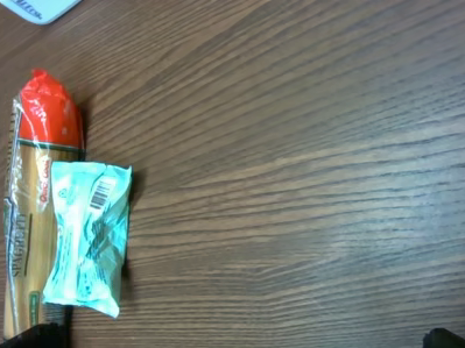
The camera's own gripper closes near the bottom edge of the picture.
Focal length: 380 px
Input: How far do I shift left or right to line up with the printed barcode at column 99, row 198?
Options: left 5 inches | right 5 inches
Output: left 5 inches
Input: In gripper-forward terms, how far away is the printed barcode at column 99, row 198 from the tips?
Options: 8 inches | 3 inches | 2 inches | 5 inches
Output: 8 inches
